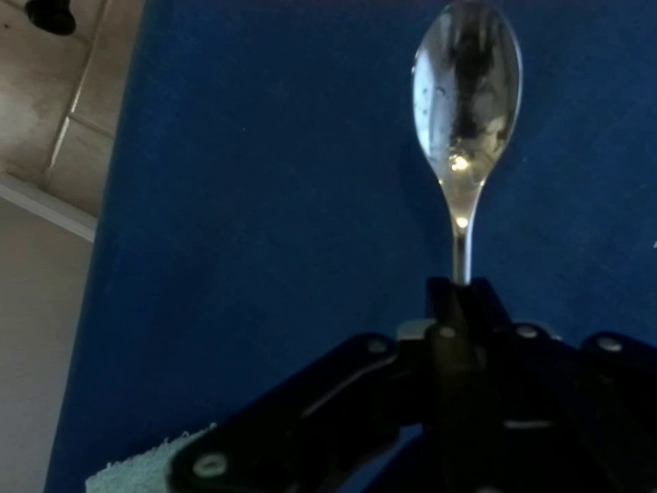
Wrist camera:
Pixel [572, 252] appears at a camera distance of 19.1 cm.
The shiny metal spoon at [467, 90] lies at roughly 15.3 cm from the camera.
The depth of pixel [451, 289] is 15.7 cm.
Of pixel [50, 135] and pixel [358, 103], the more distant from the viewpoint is pixel [50, 135].
